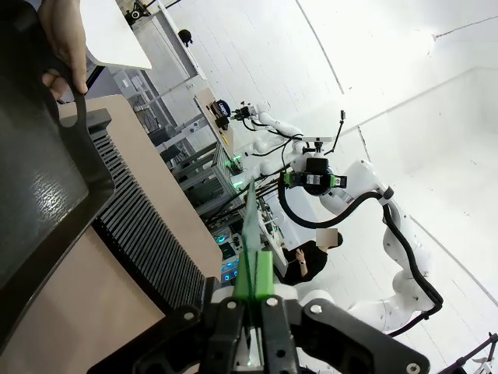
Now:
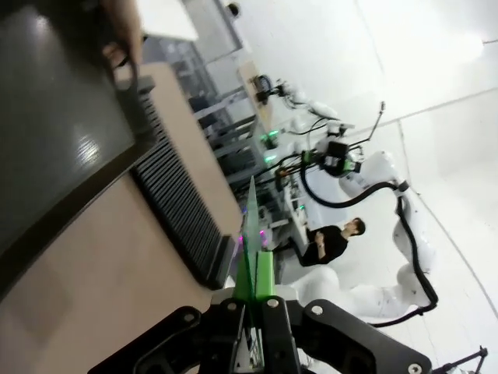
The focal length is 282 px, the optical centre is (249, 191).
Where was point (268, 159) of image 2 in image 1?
[235, 185]
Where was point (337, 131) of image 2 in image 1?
[313, 146]
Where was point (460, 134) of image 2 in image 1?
[422, 130]
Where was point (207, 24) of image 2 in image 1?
[158, 55]
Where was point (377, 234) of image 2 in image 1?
[354, 244]
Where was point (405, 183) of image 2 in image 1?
[389, 190]
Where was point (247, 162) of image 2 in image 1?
[214, 191]
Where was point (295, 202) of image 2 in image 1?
[268, 224]
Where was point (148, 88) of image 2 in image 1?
[103, 123]
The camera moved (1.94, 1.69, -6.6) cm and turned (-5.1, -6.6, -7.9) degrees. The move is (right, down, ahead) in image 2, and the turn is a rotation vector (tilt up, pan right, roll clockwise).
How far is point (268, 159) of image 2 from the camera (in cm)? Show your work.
In image 1: (235, 185)
Lens distortion: small
Corrected for the turn = (235, 185) rotated by (5.1, 6.6, 7.9) degrees = (270, 160)
Parallax in x = 270 − 268 = 2 px, too small to triangulate
Depth ≈ 243.6 cm
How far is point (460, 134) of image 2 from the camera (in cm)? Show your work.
In image 1: (422, 130)
Lens distortion: too large to triangulate
Depth ≈ 382.4 cm
